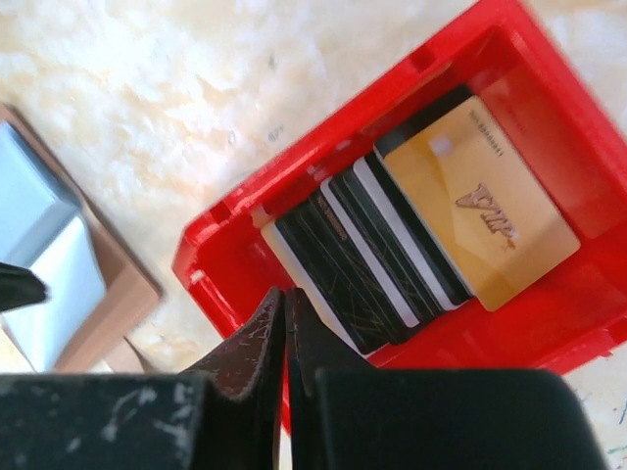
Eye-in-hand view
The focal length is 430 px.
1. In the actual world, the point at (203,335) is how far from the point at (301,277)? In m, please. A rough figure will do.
0.07 metres
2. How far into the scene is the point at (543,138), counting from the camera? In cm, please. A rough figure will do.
17 centimetres
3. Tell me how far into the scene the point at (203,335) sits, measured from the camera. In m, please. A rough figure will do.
0.25 metres
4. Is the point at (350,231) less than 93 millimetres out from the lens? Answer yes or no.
no
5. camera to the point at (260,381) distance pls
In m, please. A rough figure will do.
0.07 metres
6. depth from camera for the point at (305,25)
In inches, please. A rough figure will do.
9 inches
